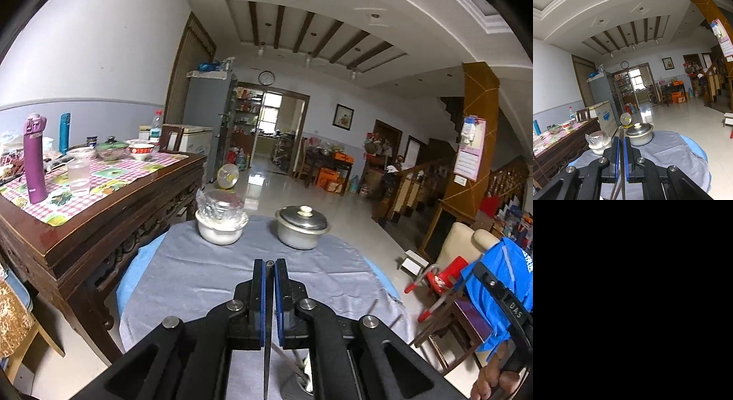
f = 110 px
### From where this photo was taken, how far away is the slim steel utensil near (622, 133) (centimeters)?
12.5

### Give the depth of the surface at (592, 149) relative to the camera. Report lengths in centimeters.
66.4

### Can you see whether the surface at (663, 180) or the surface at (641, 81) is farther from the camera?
surface at (641, 81)

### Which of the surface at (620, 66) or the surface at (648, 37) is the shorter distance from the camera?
surface at (648, 37)

